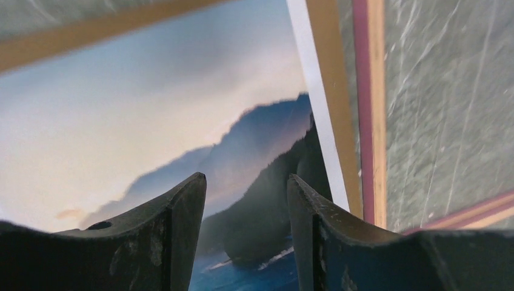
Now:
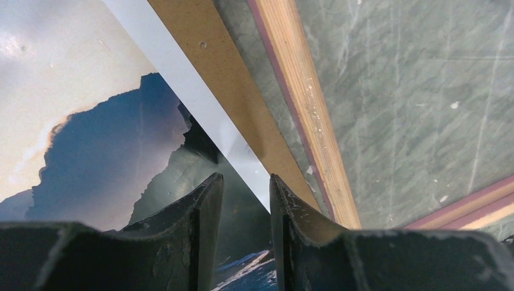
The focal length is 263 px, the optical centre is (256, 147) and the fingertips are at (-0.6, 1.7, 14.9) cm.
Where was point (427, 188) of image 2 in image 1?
[422, 204]
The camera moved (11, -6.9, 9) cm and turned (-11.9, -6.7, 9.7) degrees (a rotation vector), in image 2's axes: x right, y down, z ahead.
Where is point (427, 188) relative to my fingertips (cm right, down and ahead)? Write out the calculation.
Match in image 1: (422, 204)
Lens distortion: small
With the camera's turn undone = (422, 204) rotated by (11.9, 6.7, -9.7) degrees = (469, 118)
Parallax in y = 118 - 188 = -70 px
Pixels from centre = 118 - 147 = -29 px
Depth = (focal length × move down - pixels from centre × move ahead) / parallax = (263 × (-6.9) - (-29) × 9) / (-70) = (-1814.7 - (-261)) / (-70) = -1553.7 / (-70) = 22.2 cm
Right of the camera ≈ 14.7 cm
Down from the camera ≈ 3.5 cm
From the fingertips = (right, down, depth) - fingertips = (14.7, 3.5, 22.2) - (-0.6, 1.7, 14.9) = (15.3, 1.8, 7.3) cm
Would closing now pinch that exact spot? no
